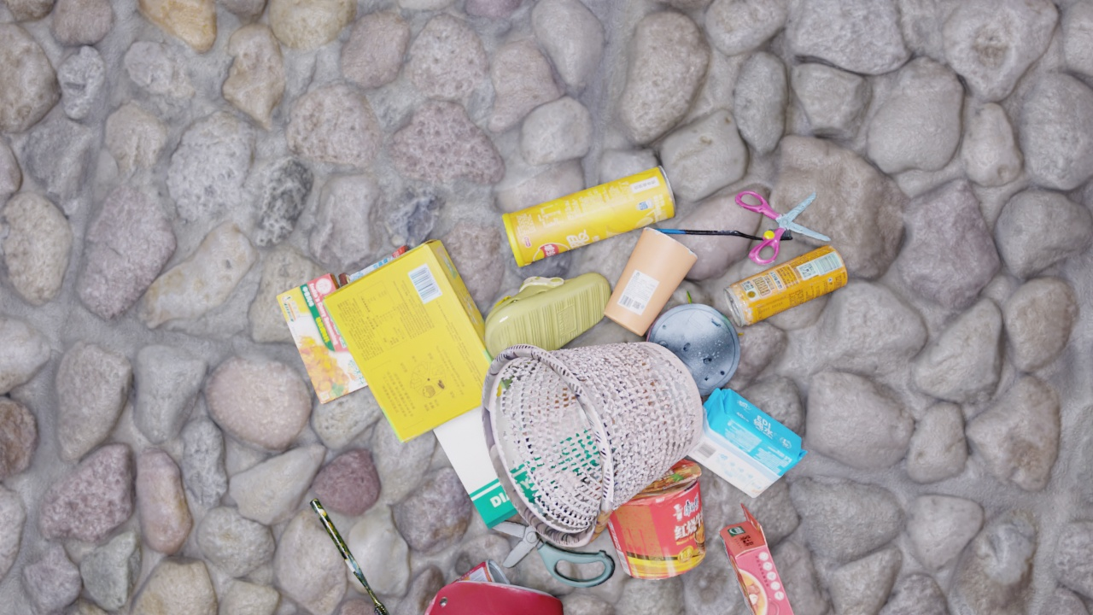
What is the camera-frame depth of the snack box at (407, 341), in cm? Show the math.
Edge pixels: (377, 268), (459, 416)
Real span across the view ~ 21.3 cm
Span in the image = sqrt((459 - 377)**2 + (416 - 268)**2) = 169 px
Focal length ~ 780 px
Distance from the camera = focal length * real span / span in the image = 780 * 21.3 / 169 = 98.3 cm
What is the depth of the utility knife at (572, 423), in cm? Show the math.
Edge pixels: (565, 371), (568, 477)
Real span across the view ~ 14.0 cm
Span in the image = sqrt((568 - 565)**2 + (477 - 371)**2) = 106 px
Distance from the camera = focal length * real span / span in the image = 780 * 14.0 / 106 = 103.0 cm
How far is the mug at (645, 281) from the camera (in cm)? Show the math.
Edge pixels: (673, 237), (621, 326)
Real span across the view ~ 13.0 cm
Span in the image = sqrt((673 - 621)**2 + (326 - 237)**2) = 103 px
Distance from the camera = focal length * real span / span in the image = 780 * 13.0 / 103 = 98.4 cm
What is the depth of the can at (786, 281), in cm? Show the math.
Edge pixels: (729, 310), (843, 262)
Real span across the view ~ 15.8 cm
Span in the image = sqrt((843 - 729)**2 + (310 - 262)**2) = 124 px
Distance from the camera = focal length * real span / span in the image = 780 * 15.8 / 124 = 99.4 cm
